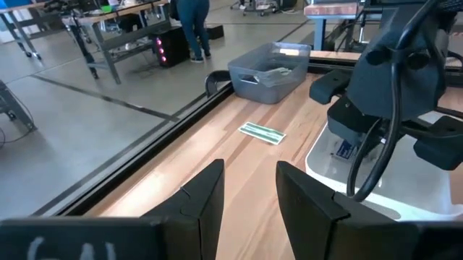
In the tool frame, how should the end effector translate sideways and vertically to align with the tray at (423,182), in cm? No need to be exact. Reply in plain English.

To center the tray at (423,182) on the tool axis, the gripper moves 24 cm right and 11 cm down.

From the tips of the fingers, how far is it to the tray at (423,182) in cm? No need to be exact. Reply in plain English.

From the end effector fingertips to the tray at (423,182) it is 31 cm.

